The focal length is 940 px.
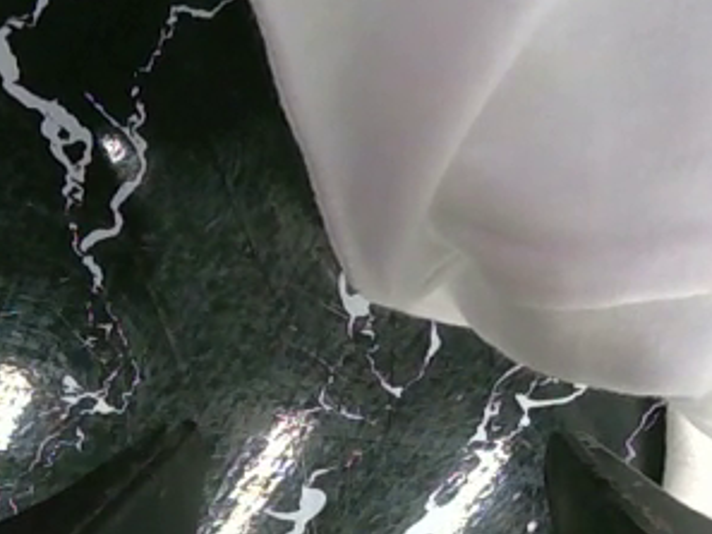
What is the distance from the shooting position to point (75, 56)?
5.12 inches

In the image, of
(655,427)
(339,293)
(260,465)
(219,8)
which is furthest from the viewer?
(655,427)

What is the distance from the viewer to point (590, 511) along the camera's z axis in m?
0.120

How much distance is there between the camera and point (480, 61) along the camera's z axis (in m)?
0.134

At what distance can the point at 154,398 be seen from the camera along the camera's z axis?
171mm

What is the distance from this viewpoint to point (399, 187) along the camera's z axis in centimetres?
14.3

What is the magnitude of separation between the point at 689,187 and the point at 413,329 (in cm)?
6.4

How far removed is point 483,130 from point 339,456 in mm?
86

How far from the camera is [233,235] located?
0.508 ft

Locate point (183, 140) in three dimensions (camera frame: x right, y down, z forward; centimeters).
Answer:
(-2.6, -1.9, 14.2)

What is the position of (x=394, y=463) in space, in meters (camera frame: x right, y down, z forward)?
(0.008, 0.043, 0.201)

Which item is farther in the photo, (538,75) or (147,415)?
(147,415)

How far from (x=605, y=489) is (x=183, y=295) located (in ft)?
0.258

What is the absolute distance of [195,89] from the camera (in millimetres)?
138

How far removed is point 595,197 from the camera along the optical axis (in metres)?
0.131

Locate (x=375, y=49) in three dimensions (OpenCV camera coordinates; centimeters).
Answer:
(0.3, -3.1, 13.6)

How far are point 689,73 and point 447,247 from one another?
4.3 centimetres

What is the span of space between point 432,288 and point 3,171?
68 mm

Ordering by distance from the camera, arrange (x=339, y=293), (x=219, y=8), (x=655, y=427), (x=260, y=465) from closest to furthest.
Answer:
(x=219, y=8)
(x=339, y=293)
(x=260, y=465)
(x=655, y=427)

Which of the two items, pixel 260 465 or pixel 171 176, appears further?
pixel 260 465

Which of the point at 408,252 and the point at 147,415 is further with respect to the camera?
the point at 147,415

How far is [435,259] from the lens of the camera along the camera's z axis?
0.481 feet
